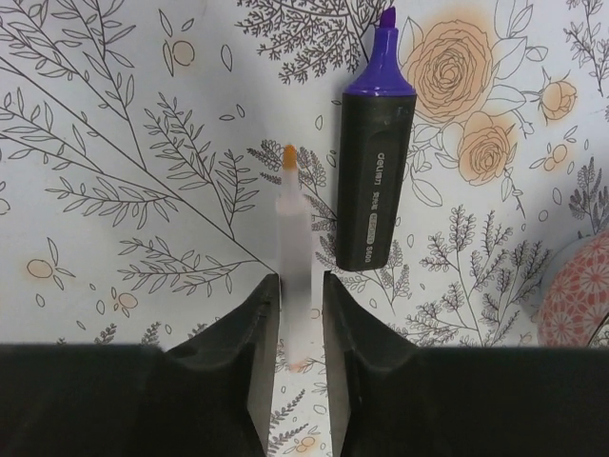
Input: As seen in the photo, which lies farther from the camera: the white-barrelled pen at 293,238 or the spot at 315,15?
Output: white-barrelled pen at 293,238
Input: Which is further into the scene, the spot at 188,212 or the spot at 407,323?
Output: spot at 407,323
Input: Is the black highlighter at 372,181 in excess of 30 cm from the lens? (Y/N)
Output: N
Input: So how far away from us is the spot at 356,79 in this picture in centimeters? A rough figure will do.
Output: 14
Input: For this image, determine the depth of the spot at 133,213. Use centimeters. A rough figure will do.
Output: 14
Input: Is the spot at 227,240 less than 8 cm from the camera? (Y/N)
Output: N
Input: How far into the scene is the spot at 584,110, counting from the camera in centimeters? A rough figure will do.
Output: 17
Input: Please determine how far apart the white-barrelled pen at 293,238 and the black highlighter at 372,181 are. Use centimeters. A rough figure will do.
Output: 4
